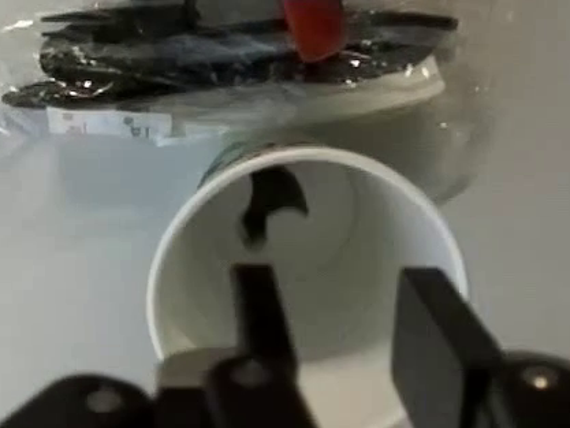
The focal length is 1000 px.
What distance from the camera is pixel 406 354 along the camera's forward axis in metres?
0.168

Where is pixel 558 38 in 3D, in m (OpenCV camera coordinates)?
(0.097, -0.063, 0.382)

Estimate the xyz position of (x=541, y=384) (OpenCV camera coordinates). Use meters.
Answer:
(0.032, 0.021, 0.130)

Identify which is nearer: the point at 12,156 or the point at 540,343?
the point at 12,156

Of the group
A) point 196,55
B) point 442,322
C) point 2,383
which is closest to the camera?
point 442,322

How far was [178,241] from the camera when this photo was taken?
283 millimetres

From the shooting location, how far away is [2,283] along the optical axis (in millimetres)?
387

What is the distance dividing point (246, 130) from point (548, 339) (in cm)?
15.1

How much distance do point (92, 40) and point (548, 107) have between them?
0.170 meters

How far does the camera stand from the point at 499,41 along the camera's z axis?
1.246 feet

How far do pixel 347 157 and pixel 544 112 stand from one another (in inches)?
5.59

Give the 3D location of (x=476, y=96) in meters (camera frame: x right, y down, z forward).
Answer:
(0.069, -0.043, 0.384)

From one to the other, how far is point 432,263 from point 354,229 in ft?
0.298

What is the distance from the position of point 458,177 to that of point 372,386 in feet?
0.375

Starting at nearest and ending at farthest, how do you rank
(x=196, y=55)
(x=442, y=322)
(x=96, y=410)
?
(x=96, y=410), (x=442, y=322), (x=196, y=55)

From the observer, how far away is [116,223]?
384mm

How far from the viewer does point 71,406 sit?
0.377 ft

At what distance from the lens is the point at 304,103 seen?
0.361 metres

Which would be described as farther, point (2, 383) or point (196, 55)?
point (2, 383)

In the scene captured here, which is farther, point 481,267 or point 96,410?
point 481,267

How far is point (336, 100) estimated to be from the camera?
1.188ft

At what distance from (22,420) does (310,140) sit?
0.803 ft

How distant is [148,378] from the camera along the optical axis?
0.402 meters
